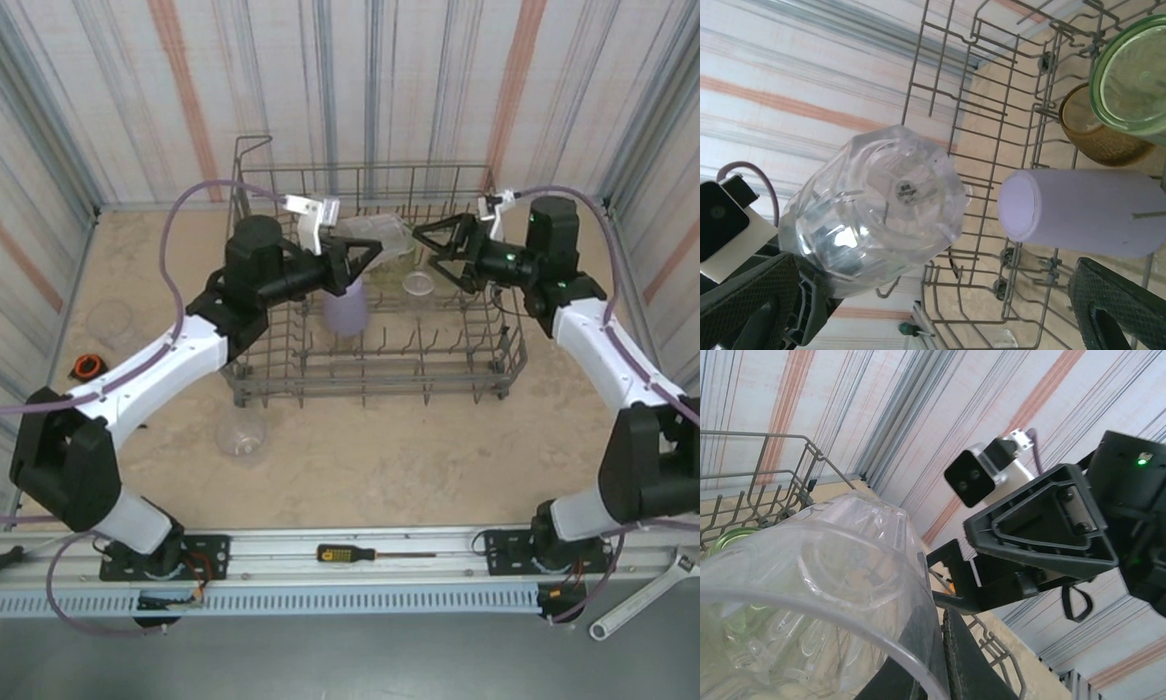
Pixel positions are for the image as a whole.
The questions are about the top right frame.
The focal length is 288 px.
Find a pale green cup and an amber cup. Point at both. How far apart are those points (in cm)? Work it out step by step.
Pale green cup: at (1134, 73), depth ~ 15.5 cm
Amber cup: at (1100, 139), depth ~ 24.6 cm
Gap across the image ~ 4.3 cm
Depth gap = 24.6 - 15.5 = 9.1 cm
Straight-line distance = sqrt(gap across the image**2 + depth gap**2) = sqrt(4.3**2 + 9.1**2) = 10.1 cm
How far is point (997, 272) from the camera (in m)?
0.52
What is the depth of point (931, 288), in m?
0.78
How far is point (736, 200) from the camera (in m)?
0.21
